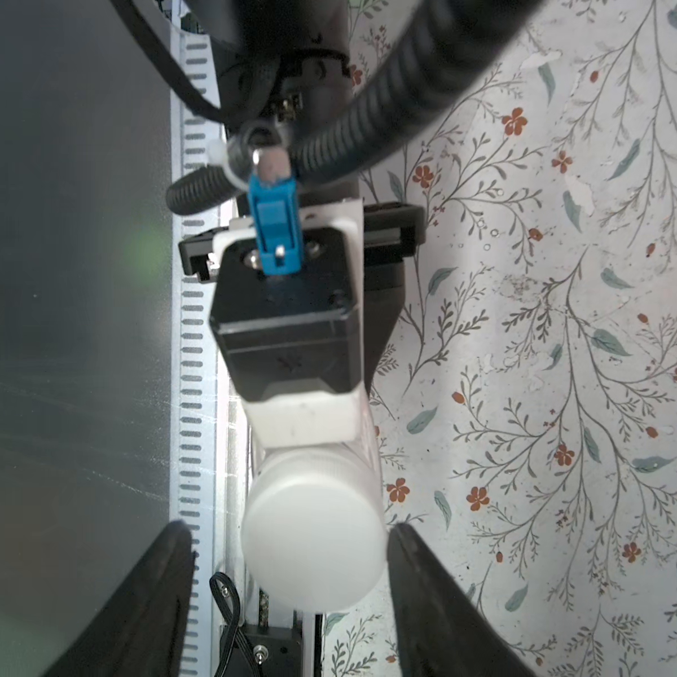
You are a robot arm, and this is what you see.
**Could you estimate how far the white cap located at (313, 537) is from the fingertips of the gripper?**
0.6 centimeters.

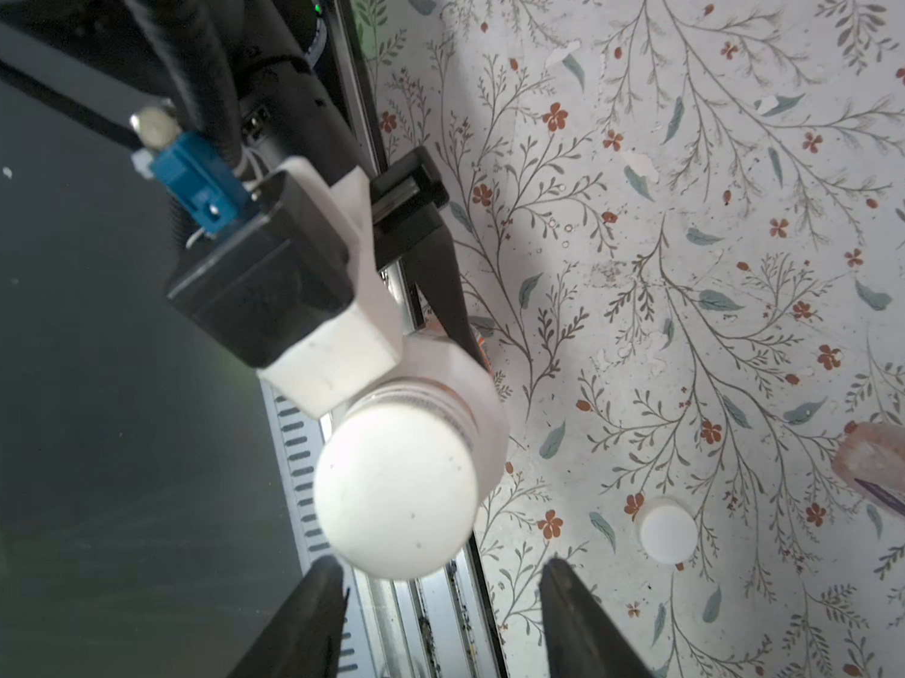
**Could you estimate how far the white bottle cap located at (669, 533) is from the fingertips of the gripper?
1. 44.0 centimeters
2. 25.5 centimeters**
2

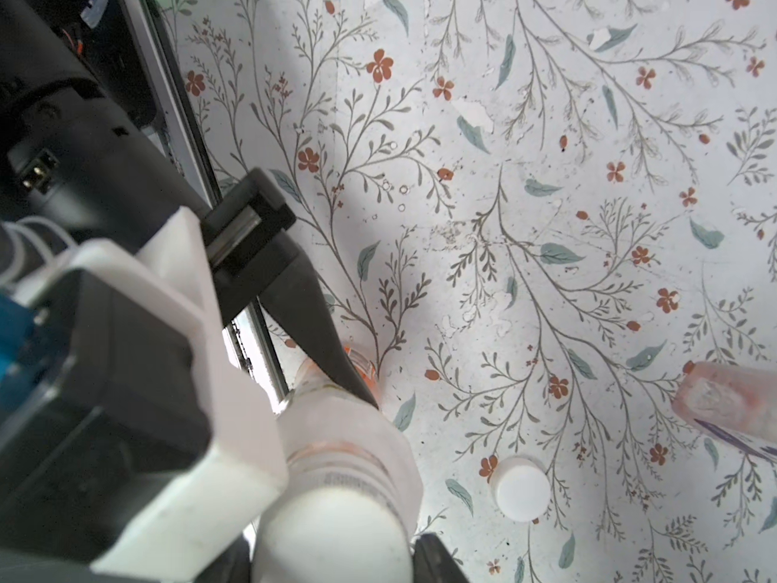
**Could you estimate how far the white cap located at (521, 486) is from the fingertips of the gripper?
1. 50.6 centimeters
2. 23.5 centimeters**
2

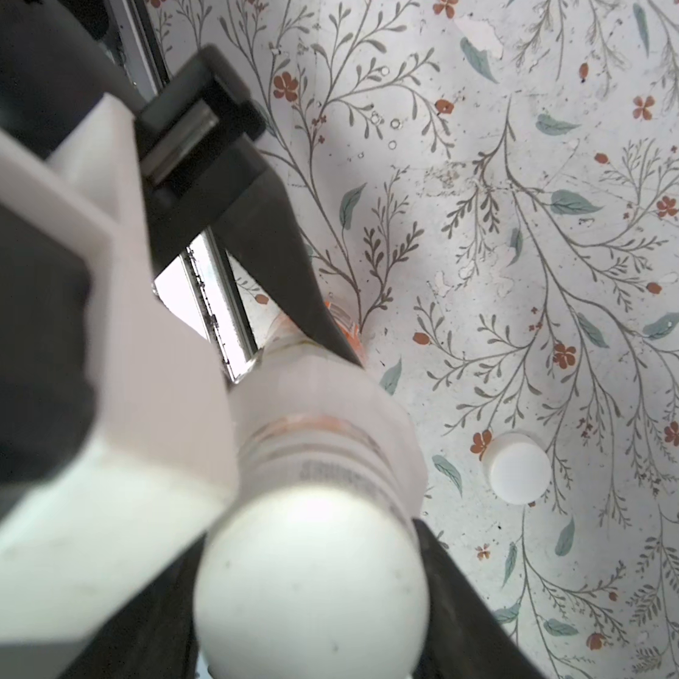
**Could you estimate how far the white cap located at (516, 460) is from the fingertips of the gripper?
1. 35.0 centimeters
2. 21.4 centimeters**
2

